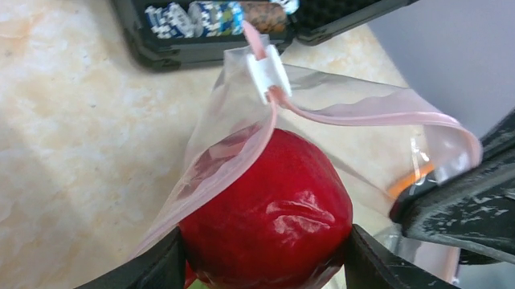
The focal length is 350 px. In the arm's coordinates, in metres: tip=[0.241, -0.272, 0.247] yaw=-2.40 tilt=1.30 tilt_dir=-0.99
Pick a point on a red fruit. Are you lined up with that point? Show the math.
Red fruit: at (267, 234)
Going straight down, the gripper lands at: (269, 233)
Offset right in the image: about -0.019 m
Offset up in the image: about -0.009 m
Image right, in the arm's axes = (cos(yaw), sin(yaw)) = (cos(-2.40), sin(-2.40)) = (-0.737, -0.675)
Image up, in the arm's axes = (-sin(yaw), cos(yaw)) = (0.675, -0.737)
Move = offset right * image right + offset up * image up = -0.019 * (-0.737, -0.675) + (-0.009) * (0.675, -0.737) = (0.008, 0.019) m
New position = tip + move = (0.241, -0.272) + (0.008, 0.019) = (0.249, -0.253) m
Distance to move = sqrt(0.008^2 + 0.019^2) = 0.021 m
Lined up (within 0.02 m)? 0.021 >= 0.02, so no
